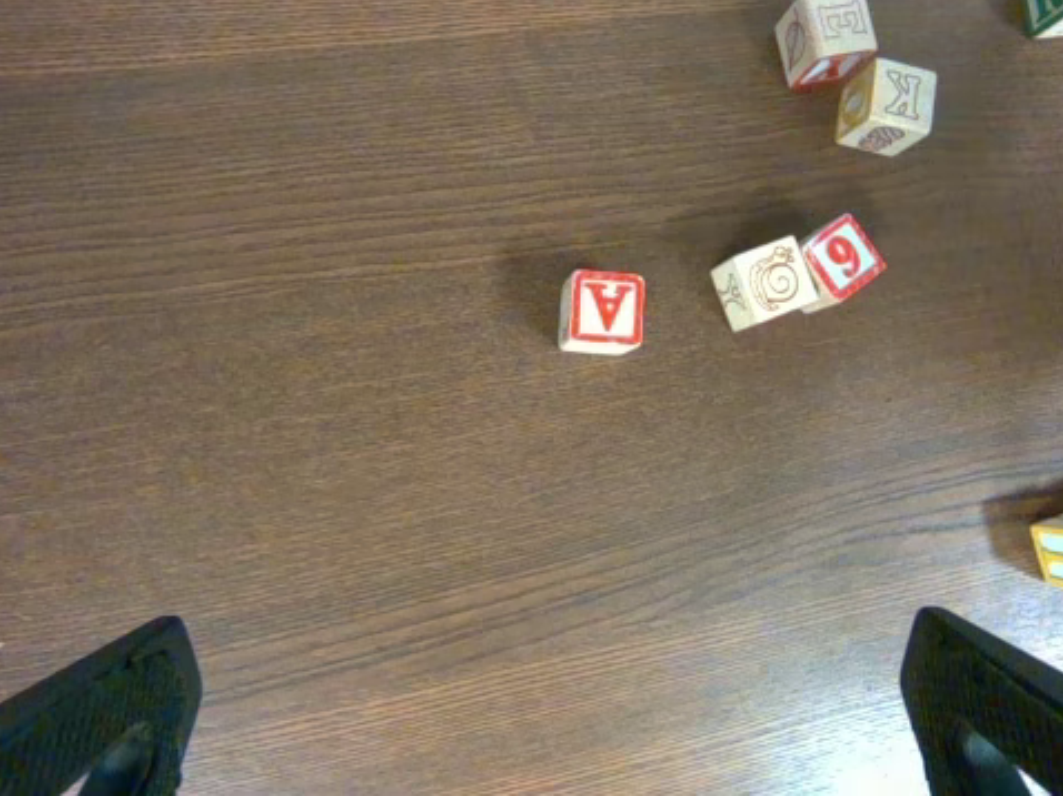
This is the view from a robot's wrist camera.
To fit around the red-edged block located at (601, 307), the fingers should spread 3.3 cm.
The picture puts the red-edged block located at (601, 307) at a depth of 29.4 cm.
